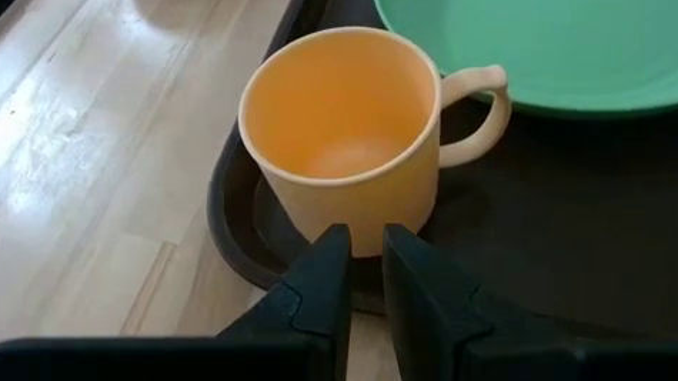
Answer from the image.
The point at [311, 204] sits 198 millimetres from the camera.
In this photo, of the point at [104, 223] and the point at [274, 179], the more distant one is the point at [104, 223].
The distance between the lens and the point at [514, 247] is 246 millimetres.
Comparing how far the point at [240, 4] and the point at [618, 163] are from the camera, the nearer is the point at [618, 163].
